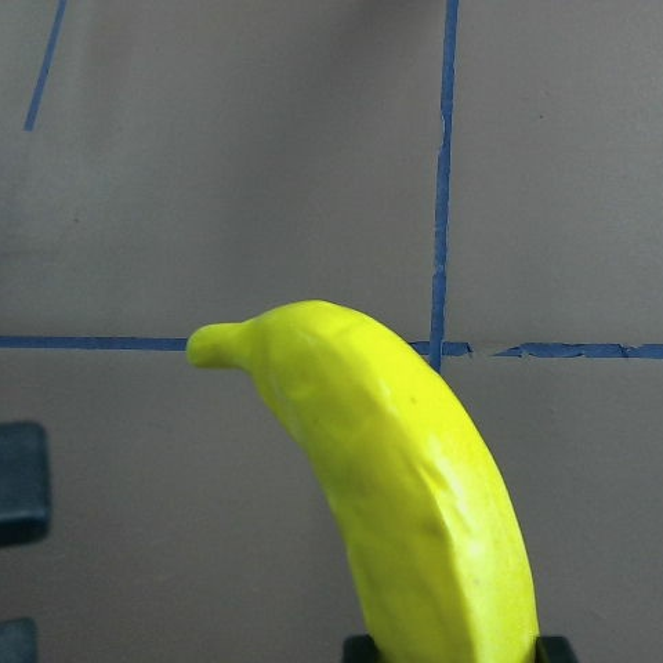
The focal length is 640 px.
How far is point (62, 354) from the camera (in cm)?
51.8
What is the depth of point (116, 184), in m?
0.558
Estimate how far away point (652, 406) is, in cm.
41.3
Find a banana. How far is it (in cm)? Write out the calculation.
Position in the image: (406, 473)
Edge pixels: (335, 515), (475, 426)
Size in the image = √((475 - 335)² + (515 - 426)²) = 166 px
Actual size ≈ 3.6 cm
Depth = focal length · actual size / size in the image = 640 · 3.6 / 166 = 13.9 cm
